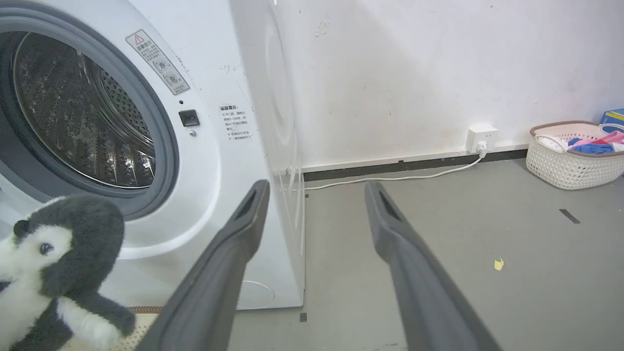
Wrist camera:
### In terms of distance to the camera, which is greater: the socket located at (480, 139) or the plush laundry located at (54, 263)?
socket

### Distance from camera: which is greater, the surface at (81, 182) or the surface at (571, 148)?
surface at (571, 148)

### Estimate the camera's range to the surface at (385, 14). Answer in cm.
69.3

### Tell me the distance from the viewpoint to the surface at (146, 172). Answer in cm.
52.4

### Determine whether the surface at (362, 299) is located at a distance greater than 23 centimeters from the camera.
Yep.

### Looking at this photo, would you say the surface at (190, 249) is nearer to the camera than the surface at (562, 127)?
Yep.

